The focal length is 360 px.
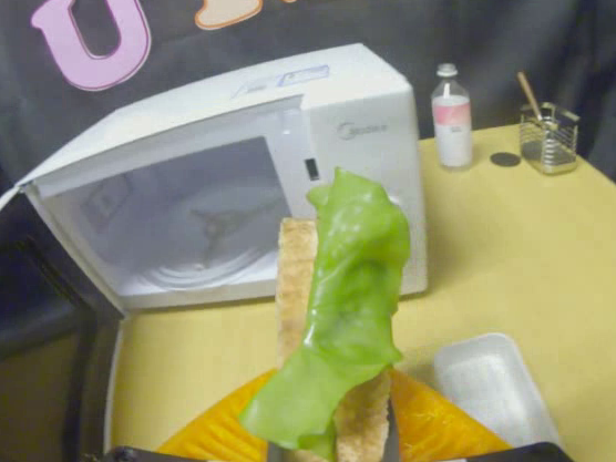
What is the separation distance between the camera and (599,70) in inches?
22.84

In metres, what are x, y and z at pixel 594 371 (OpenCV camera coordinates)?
(0.284, 0.165, 0.242)

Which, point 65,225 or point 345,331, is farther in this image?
point 65,225

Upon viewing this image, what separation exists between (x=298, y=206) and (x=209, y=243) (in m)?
0.18

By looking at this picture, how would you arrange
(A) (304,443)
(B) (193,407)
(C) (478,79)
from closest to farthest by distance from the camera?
(A) (304,443)
(B) (193,407)
(C) (478,79)

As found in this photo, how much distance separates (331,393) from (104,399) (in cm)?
38.6

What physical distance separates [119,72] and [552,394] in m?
0.92

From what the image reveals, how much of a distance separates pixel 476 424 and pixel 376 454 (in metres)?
0.03

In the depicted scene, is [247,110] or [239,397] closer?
[239,397]

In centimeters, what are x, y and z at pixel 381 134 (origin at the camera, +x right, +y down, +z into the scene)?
(5.6, -8.4, 25.8)

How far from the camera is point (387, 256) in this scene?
116 mm

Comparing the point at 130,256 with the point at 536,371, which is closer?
the point at 536,371

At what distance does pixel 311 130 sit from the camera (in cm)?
26.0

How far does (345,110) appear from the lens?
247 millimetres

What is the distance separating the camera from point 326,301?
0.11m

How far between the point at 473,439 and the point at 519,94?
0.85m

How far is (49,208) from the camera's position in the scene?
0.32 m

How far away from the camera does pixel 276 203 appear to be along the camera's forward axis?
0.52 meters

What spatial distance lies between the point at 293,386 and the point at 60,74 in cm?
87.3

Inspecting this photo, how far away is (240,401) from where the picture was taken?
108mm

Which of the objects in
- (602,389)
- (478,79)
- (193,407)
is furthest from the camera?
(478,79)

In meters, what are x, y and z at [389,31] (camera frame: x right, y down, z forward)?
(0.154, -0.445, 0.583)

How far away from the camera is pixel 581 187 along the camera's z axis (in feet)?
1.59
